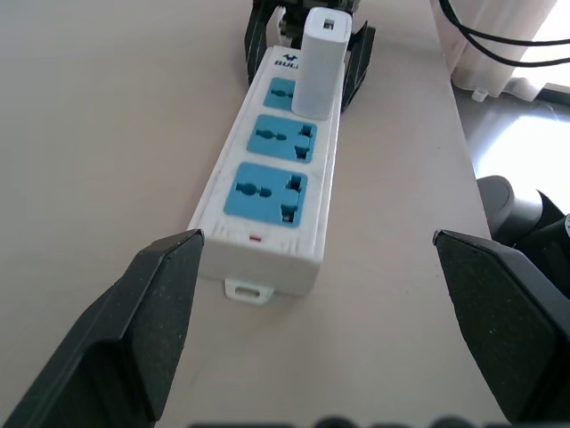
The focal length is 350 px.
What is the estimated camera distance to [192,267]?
9.4 cm

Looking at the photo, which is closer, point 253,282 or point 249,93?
point 253,282

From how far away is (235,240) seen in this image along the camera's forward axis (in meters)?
0.14

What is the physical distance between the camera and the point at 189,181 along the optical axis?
0.20m

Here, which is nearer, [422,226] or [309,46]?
[309,46]

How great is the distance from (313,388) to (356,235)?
0.271 feet

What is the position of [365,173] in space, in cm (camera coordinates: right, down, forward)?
(5.1, -2.6, 22.5)

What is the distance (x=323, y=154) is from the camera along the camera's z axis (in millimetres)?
176

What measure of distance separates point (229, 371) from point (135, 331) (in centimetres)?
9.2

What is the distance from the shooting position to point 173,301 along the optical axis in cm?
7.8

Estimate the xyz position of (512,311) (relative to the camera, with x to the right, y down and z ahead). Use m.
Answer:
(0.045, 0.019, 0.068)

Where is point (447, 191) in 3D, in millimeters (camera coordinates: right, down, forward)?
(104, -15, 223)

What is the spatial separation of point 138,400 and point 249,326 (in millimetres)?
89

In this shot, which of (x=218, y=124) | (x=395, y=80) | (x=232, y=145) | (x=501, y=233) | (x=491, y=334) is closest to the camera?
(x=491, y=334)

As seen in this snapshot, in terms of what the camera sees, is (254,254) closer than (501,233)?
Yes

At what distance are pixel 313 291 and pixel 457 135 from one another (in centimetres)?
17.6

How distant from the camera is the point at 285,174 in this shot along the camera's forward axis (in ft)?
0.53

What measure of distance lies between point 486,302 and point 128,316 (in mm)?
74

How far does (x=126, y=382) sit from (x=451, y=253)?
0.270ft

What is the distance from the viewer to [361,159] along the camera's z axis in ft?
0.77

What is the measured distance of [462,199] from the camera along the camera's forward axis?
0.722ft

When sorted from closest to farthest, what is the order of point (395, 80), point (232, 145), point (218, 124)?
point (232, 145), point (218, 124), point (395, 80)

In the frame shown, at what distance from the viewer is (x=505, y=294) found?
0.07m
